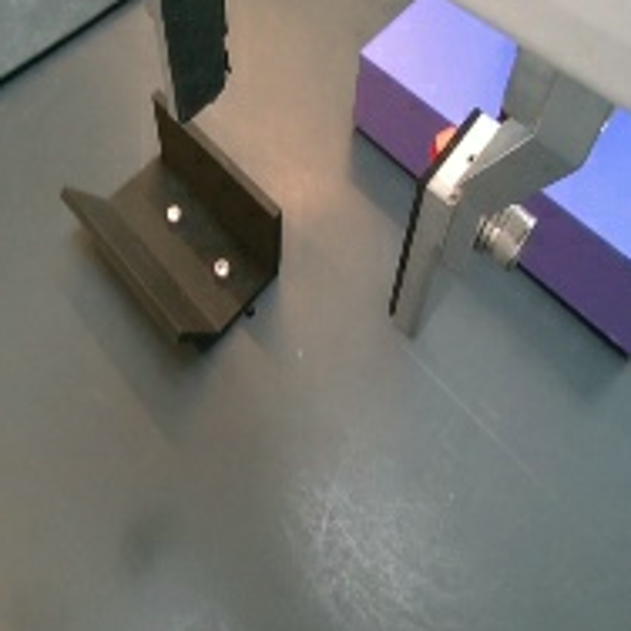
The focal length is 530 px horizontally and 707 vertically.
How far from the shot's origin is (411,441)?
313 millimetres

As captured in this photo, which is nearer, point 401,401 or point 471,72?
point 401,401

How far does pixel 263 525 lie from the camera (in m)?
0.285

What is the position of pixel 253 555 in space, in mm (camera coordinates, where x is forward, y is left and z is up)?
(279, 33, -96)

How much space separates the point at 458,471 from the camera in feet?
1.010

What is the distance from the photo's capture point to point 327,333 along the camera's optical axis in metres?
0.338

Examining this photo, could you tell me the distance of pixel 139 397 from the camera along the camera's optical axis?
1.013 ft

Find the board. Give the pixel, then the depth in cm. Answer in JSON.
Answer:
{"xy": [424, 65], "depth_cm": 37.1}

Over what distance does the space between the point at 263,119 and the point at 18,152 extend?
0.630 feet

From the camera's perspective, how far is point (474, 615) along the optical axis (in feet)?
0.908

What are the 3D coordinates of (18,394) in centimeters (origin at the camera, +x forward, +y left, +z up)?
(30.3, 18.1, -3.6)

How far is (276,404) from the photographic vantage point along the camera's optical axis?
31.5 cm

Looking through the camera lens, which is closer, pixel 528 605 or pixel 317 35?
pixel 528 605

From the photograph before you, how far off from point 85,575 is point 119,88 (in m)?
0.291

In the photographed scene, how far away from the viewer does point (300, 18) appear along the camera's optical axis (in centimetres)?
47.1

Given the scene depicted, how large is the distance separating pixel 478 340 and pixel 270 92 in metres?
0.222

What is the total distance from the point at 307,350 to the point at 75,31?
0.313 metres

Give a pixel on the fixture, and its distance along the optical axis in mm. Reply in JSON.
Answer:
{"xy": [176, 233], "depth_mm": 353}

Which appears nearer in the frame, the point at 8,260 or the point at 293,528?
the point at 293,528
